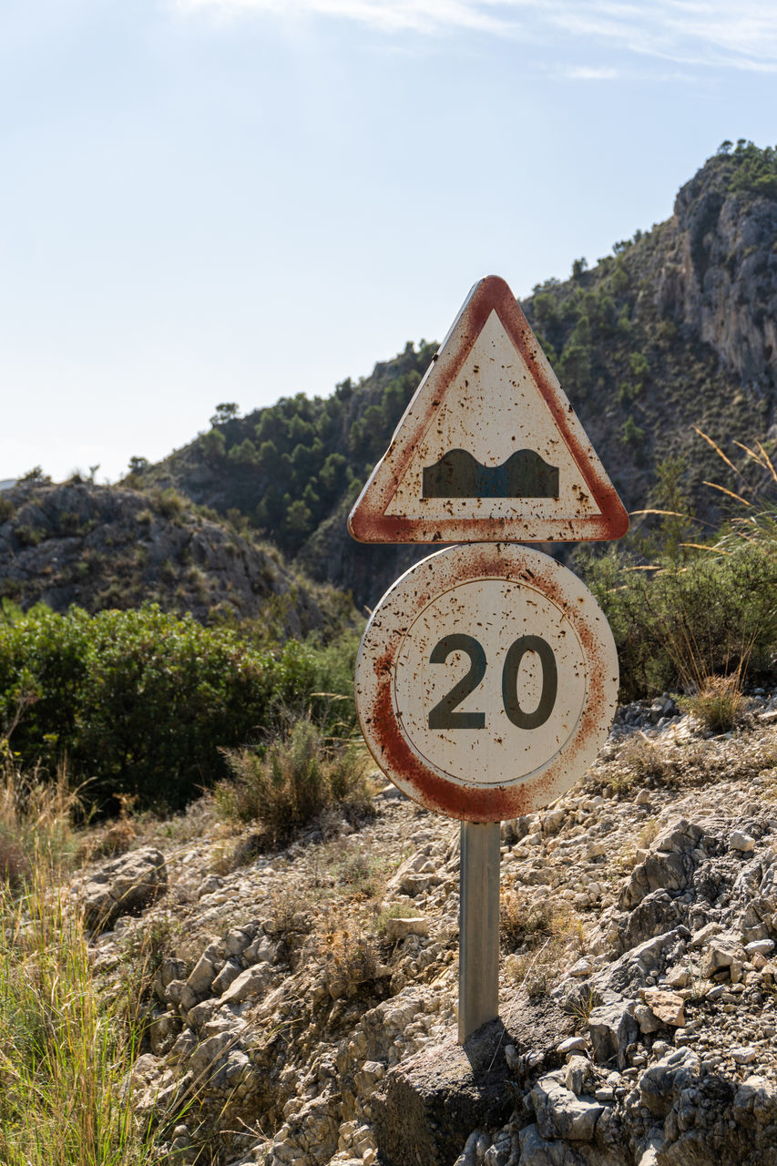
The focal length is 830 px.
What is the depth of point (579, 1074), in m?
1.866
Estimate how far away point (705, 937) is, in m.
2.127
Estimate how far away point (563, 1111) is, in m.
1.809
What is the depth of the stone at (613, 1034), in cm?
192.7
